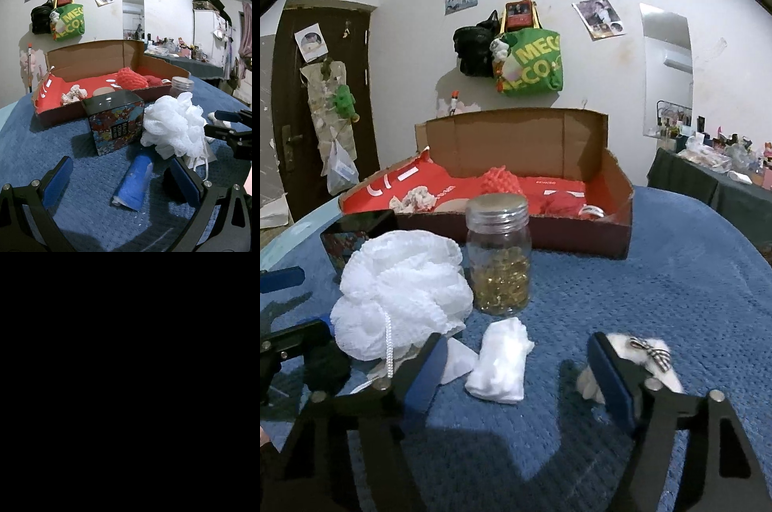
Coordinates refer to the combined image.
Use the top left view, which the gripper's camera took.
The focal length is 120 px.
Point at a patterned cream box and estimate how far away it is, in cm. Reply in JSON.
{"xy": [116, 120], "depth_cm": 13.0}
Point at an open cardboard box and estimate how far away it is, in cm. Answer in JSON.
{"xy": [102, 58], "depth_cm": 38.8}
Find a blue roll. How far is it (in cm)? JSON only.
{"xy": [133, 186], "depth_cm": 10.3}
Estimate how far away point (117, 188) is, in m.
0.11
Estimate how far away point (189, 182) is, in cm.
6.7
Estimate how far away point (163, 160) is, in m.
0.14
